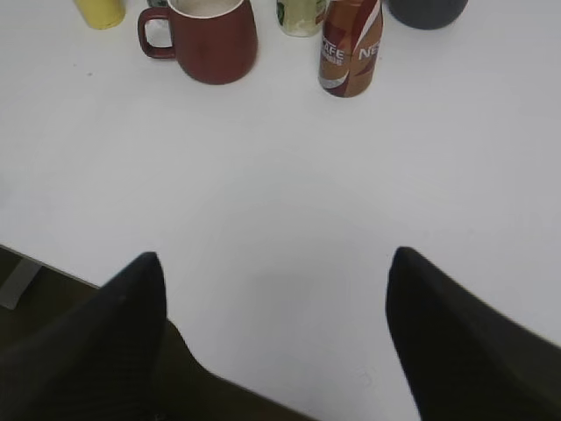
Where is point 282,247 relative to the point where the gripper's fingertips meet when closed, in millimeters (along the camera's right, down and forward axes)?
(1, 19, 239)

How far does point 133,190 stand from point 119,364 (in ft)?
1.06

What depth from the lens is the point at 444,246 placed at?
356mm

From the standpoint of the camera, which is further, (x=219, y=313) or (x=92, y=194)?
(x=92, y=194)

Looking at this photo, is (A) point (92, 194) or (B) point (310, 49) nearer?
(A) point (92, 194)

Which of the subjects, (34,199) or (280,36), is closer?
(34,199)

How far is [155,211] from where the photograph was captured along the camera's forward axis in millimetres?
381

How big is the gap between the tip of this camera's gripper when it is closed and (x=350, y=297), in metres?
0.23

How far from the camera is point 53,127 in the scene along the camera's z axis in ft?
1.42

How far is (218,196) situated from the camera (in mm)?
386

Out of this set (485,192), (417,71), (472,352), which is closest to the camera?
(472,352)

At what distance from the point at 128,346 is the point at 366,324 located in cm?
26.1

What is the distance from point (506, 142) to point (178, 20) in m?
0.33

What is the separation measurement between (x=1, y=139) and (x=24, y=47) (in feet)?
0.42

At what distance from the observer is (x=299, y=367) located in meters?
0.31

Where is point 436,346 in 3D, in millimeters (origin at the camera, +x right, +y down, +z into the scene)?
(33, 32, 91)

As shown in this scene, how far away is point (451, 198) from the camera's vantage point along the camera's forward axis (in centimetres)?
37.9

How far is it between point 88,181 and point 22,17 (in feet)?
0.88

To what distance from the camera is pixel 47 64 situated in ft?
1.57

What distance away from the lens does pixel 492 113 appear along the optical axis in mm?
427

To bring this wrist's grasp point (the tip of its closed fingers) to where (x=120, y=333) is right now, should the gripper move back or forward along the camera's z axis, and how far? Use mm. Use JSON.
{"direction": "back", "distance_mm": 31}

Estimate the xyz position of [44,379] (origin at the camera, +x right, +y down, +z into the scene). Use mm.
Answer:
(-35, 27, 64)

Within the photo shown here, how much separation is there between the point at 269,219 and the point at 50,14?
38.6cm

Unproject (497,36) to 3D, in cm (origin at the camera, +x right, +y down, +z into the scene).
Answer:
(24.0, -17.6, 48.4)

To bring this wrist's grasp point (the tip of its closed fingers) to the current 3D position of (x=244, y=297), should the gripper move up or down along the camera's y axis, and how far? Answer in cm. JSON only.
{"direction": "down", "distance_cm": 5.6}

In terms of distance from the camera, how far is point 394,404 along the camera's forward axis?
300mm

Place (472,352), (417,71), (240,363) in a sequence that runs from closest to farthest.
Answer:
(472,352) → (240,363) → (417,71)
